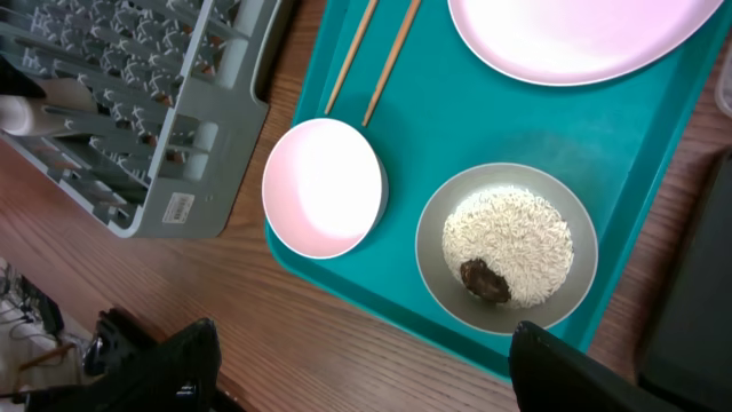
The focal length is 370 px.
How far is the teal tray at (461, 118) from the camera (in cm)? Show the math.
Actual size ≈ 26.4 cm
Edges: (352, 69), (650, 206)
Size in the image = sqrt((650 - 352)^2 + (206 - 69)^2) = 328 px
Distance from the camera = focal length * actual size / size in the image = 370 * 26.4 / 328 = 29.8 cm
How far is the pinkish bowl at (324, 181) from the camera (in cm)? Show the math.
Actual size ≈ 11.5 cm
Edges: (276, 143), (366, 232)
Size in the image = sqrt((366 - 276)^2 + (232 - 143)^2) = 127 px
Distance from the camera = focal length * actual size / size in the image = 370 * 11.5 / 127 = 33.5 cm
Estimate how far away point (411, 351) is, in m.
0.335
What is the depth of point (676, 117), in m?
0.244
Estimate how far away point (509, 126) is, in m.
0.297
